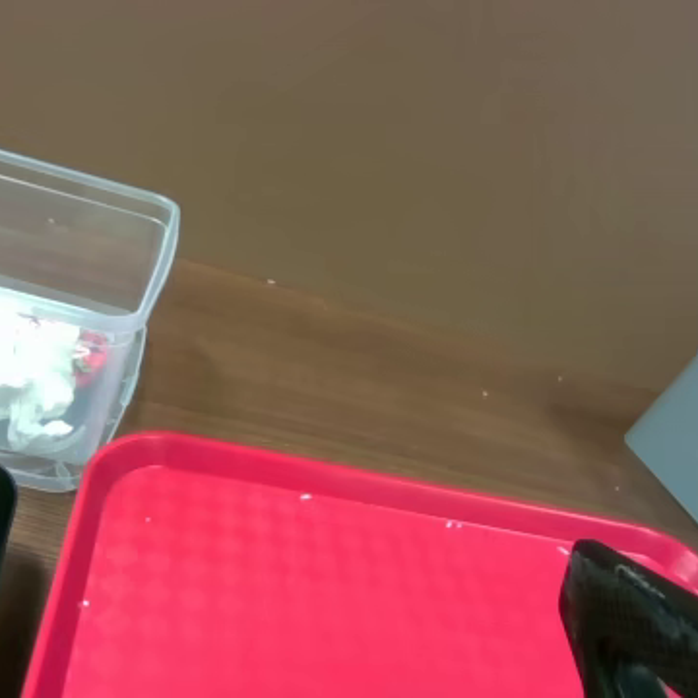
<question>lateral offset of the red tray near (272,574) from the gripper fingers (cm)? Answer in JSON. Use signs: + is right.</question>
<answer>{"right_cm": 0.5}</answer>
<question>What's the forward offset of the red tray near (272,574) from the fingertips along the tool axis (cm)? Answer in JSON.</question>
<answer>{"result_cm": 16.2}</answer>
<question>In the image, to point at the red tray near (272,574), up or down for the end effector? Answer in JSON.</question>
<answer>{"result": "down"}</answer>
